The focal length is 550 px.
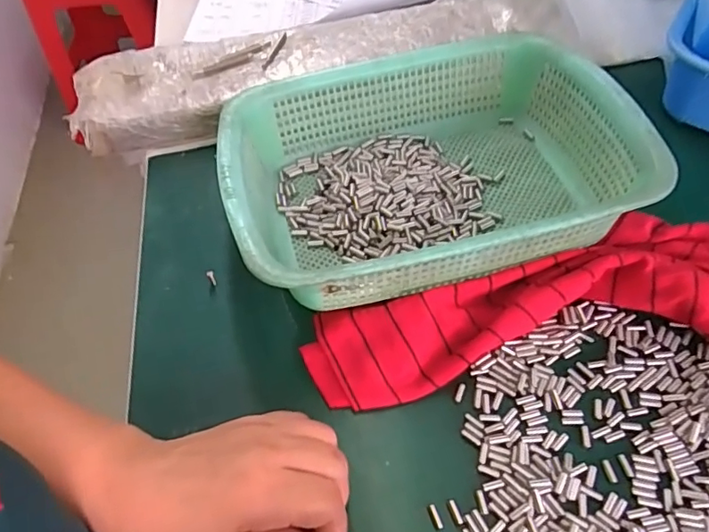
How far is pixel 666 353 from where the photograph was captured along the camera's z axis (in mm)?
370

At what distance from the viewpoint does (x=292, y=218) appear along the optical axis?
447 millimetres

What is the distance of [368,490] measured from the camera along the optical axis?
1.082 feet

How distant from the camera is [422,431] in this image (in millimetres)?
350

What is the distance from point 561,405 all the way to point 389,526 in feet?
0.438

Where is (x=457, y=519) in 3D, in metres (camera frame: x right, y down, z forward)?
(0.059, 0.146, 0.316)

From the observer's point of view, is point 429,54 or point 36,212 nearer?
point 429,54

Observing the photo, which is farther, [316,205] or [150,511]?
[316,205]

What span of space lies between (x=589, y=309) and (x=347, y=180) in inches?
8.28

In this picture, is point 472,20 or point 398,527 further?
point 472,20

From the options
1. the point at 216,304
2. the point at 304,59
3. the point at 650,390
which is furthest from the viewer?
the point at 304,59

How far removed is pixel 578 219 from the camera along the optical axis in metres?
0.335

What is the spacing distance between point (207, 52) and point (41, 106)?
57.70 inches

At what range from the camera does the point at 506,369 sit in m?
0.368

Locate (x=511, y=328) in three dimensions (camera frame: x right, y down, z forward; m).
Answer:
(0.105, 0.041, 0.364)

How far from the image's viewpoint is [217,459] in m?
0.282

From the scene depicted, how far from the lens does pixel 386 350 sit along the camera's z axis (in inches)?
14.60

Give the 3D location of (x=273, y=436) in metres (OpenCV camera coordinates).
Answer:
(-0.044, 0.093, 0.300)

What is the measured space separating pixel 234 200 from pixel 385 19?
31.5cm

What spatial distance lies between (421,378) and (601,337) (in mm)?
131

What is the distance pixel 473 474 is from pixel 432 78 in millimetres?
326

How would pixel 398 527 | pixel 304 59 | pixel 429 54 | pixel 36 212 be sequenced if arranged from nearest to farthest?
pixel 398 527, pixel 429 54, pixel 304 59, pixel 36 212

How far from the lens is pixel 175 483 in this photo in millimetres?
274
